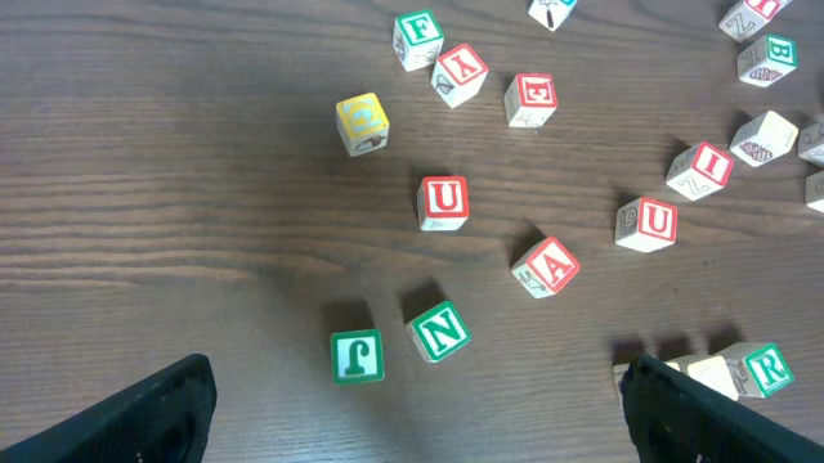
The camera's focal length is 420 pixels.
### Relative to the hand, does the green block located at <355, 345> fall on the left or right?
left

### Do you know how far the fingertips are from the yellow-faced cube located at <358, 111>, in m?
around 0.238m

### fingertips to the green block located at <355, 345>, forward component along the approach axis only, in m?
around 0.126m

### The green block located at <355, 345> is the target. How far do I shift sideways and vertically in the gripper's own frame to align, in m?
left: 0.035m / down: 0.100m

